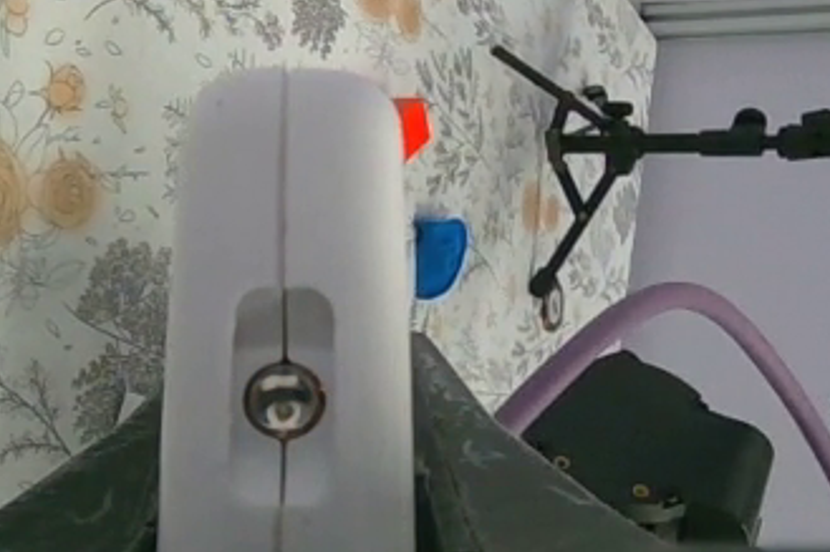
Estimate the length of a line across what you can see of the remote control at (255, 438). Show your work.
Actual span ≈ 1.7 cm
Opposite edges: (162, 438), (412, 438)
Span in the image = 412 - 162 = 250 px
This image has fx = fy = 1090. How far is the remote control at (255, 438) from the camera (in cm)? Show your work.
Distance from the camera = focal length · actual span / span in the image = 1090 · 1.7 / 250 = 7.4 cm
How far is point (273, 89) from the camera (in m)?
0.081
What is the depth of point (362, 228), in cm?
7.6
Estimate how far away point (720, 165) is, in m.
1.015
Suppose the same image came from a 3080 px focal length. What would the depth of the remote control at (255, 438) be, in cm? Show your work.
Distance from the camera = focal length · actual span / span in the image = 3080 · 1.7 / 250 = 20.9 cm
